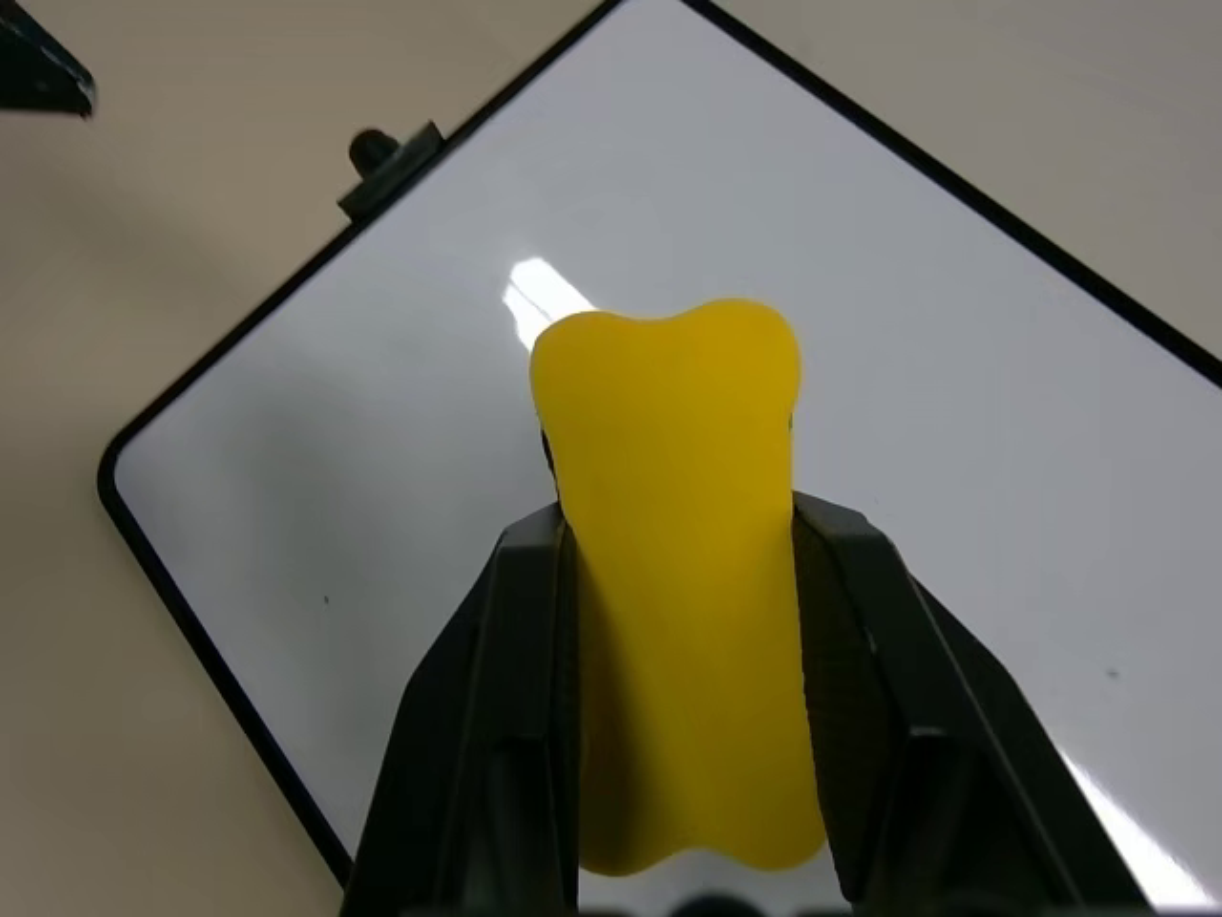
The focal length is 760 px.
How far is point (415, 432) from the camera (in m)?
0.173
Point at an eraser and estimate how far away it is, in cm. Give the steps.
Position in the image: (673, 633)
Endpoints: (662, 317), (690, 847)
Apparent size = sqrt((690 - 662)**2 + (847 - 317)**2) = 531 px
Actual size ~ 6.4 cm
Distance = focal length * actual size / apparent size = 760 * 6.4 / 531 = 9.2 cm
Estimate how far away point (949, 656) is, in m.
0.066
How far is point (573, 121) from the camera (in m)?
0.188
